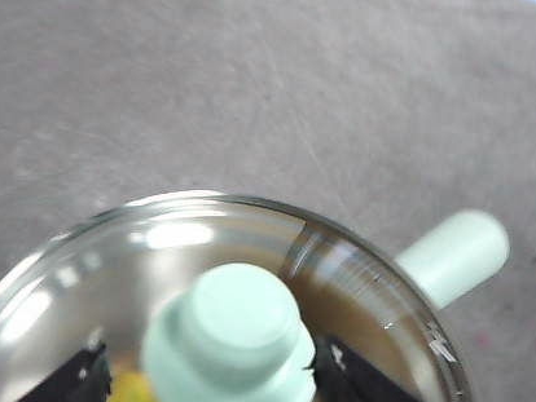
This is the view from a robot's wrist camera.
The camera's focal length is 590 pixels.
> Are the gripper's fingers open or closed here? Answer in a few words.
Apart, either side of the knob
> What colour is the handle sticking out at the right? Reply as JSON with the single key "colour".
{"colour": "pale mint green"}
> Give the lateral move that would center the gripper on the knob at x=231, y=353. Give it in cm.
right by 0.3 centimeters
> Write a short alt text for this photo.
Gripper at a pot lid's knob
